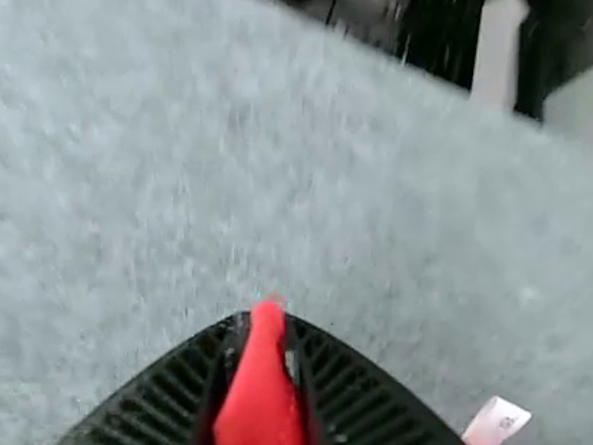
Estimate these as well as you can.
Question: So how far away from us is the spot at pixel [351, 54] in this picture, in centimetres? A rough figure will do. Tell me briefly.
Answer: Seen from the camera, the spot at pixel [351, 54] lies at a depth of 36 centimetres.

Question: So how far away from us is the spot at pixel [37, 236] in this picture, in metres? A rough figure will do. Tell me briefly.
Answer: The camera is separated from the spot at pixel [37, 236] by 0.30 metres.

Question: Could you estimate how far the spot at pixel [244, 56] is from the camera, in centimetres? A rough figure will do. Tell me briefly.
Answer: The distance from the camera to the spot at pixel [244, 56] is 34 centimetres.

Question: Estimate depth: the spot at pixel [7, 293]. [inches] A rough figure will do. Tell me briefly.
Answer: The spot at pixel [7, 293] sits 11 inches from the camera.

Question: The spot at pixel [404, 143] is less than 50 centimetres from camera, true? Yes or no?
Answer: Yes.

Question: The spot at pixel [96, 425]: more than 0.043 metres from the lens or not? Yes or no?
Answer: Yes.

